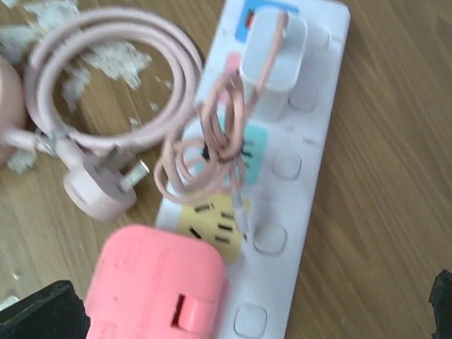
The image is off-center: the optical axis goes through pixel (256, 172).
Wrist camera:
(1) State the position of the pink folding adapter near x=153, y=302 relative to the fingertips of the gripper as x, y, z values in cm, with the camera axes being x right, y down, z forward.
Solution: (-4.6, 2.5, 6.8)
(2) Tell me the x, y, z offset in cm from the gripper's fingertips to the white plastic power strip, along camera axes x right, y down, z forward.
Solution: (1.5, -4.4, 11.0)
